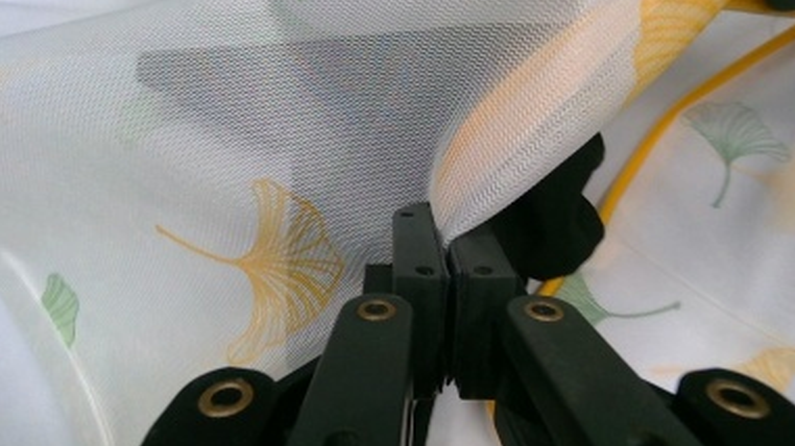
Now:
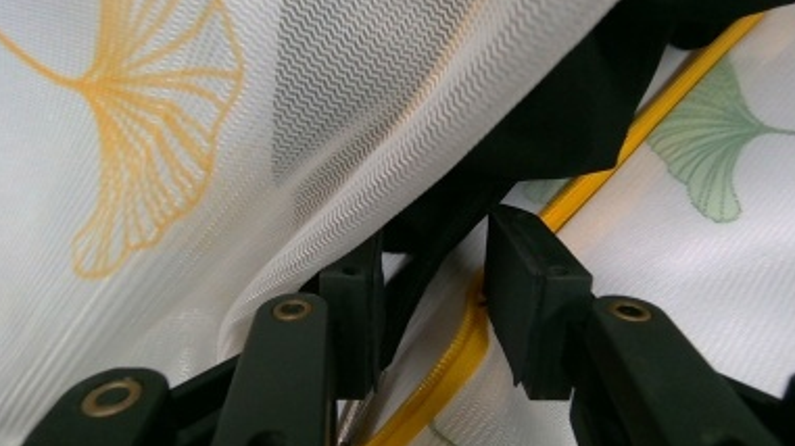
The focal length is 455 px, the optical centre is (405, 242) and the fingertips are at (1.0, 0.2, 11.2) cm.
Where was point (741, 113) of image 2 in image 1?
[591, 304]
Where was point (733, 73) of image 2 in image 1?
[582, 278]
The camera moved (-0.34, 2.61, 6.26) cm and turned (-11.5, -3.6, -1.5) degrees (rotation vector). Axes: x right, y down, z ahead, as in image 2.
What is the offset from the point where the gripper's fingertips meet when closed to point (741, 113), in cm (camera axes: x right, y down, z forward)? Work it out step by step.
Same point in image 1: (591, 304)
Lens distortion: small
Without the rotation = (591, 304) rotated by (11.5, 3.6, 1.5) degrees = (623, 218)
Shift in x = 623 - 741 = -118 px
Pixels from centre = 623 - 405 = 218 px
Depth = (focal length * move right - pixels from centre * move ahead) / shift = (455 * (-0.34) - 218 * 6.26) / (-118) = (-154.7 - 1364.68) / (-118) = -1519.38 / (-118) = 12.9 cm
Right of the camera: about 9.7 cm
Down from the camera: about -3.7 cm
Offset = (right, down, depth) - fingertips = (9.7, -3.7, 12.9) - (1.0, 0.2, 11.2) = (8.7, -3.9, 1.7) cm
Would closing now pinch that exact spot? no
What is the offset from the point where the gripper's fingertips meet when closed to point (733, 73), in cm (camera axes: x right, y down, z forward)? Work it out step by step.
Same point in image 1: (582, 278)
Lens distortion: small
Without the rotation = (582, 278) rotated by (11.5, 3.6, 1.5) degrees = (617, 191)
Shift in y = 191 - 73 = 118 px
Pixels from centre = 191 - 242 = -51 px
Depth = (focal length * move down - pixels from centre * move ahead) / shift = (455 * 2.61 - (-51) * 6.26) / 118 = (1187.55 - (-319.26)) / 118 = 1506.81 / 118 = 12.8 cm
Right of the camera: about 9.4 cm
Down from the camera: about -4.8 cm
Offset = (right, down, depth) - fingertips = (9.4, -4.8, 12.8) - (1.0, 0.2, 11.2) = (8.4, -5.0, 1.6) cm
Would closing now pinch that exact spot? no
